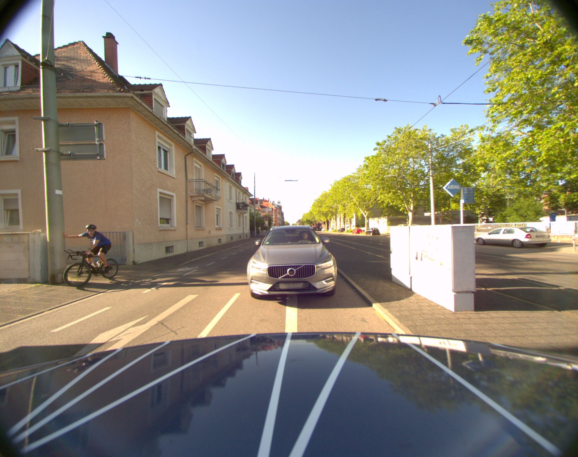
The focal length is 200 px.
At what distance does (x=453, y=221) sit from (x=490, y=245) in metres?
32.7

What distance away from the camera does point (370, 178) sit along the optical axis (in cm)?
2684

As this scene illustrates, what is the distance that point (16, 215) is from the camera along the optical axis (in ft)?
31.8

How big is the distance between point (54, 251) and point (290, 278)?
7082mm

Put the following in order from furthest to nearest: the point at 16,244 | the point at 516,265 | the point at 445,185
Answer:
the point at 445,185 > the point at 516,265 > the point at 16,244

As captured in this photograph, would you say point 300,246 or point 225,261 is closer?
point 300,246

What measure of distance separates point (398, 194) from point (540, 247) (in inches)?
764

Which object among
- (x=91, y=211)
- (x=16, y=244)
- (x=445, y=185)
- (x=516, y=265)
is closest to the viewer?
(x=16, y=244)

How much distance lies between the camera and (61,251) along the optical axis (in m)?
6.00

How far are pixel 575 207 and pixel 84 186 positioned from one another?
7326 centimetres

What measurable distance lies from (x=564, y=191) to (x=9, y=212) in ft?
249

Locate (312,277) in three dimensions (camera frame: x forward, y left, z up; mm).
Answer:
(3843, -422, -884)

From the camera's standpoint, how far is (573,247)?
12.9m

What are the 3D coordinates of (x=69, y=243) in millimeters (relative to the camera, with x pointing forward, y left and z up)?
(6155, 6677, -385)

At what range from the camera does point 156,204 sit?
10.9 m

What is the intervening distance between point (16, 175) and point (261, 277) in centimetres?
1341

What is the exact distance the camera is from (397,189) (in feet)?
108

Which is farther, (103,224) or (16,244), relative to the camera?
(103,224)

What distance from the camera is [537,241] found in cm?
1309

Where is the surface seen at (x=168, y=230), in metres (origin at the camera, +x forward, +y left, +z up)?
(11.83, 7.07, 0.03)

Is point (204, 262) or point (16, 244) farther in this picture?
point (204, 262)

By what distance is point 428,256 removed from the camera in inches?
147

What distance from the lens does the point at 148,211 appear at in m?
10.3
